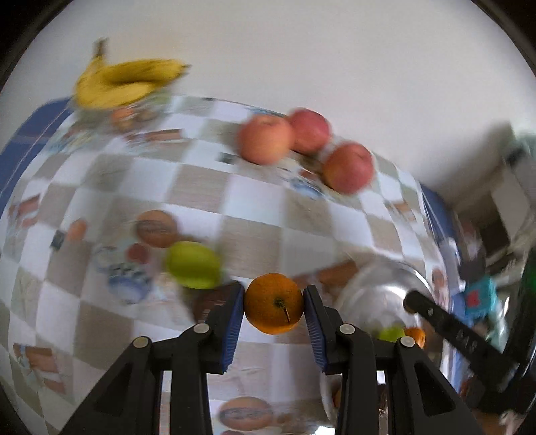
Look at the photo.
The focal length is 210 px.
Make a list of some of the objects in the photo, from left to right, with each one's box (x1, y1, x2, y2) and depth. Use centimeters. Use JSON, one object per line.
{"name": "green lime", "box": [165, 241, 221, 289], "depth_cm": 15.0}
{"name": "red apple", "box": [237, 115, 294, 165], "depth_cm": 22.1}
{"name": "red apple", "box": [288, 108, 332, 155], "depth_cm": 26.2}
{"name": "red apple", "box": [323, 142, 374, 194], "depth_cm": 24.5}
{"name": "metal bowl", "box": [334, 258, 433, 336], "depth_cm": 22.0}
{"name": "green lime", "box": [378, 326, 405, 343], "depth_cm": 18.0}

